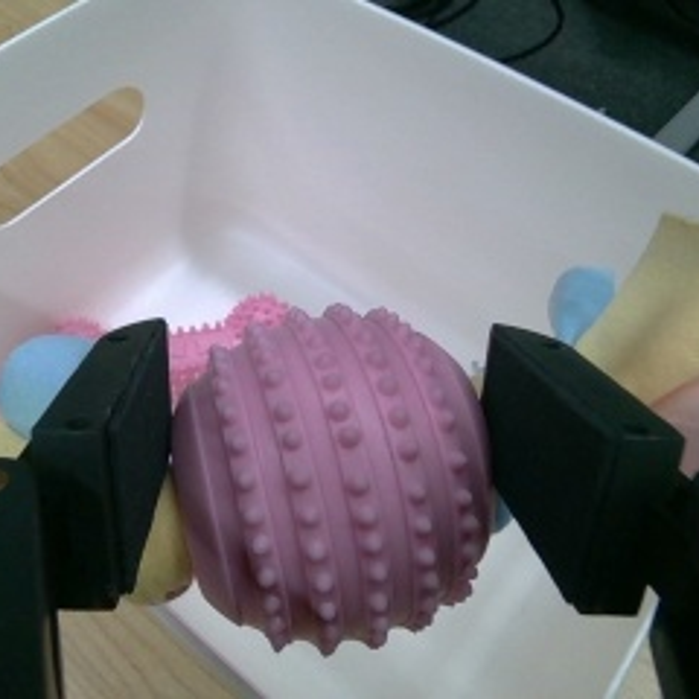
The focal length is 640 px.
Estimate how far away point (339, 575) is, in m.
0.09
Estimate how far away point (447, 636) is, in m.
0.25
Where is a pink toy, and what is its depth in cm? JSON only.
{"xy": [333, 476], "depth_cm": 8.7}
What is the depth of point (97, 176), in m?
0.26
